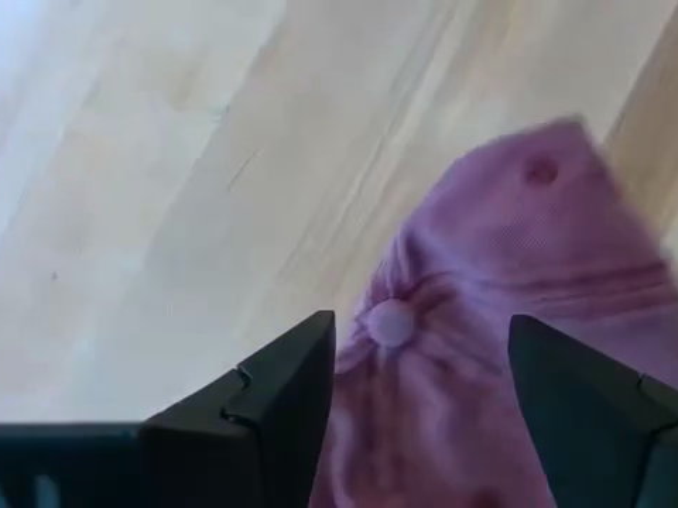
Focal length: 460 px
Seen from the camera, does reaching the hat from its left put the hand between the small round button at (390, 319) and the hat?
yes
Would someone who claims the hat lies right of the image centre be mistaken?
no
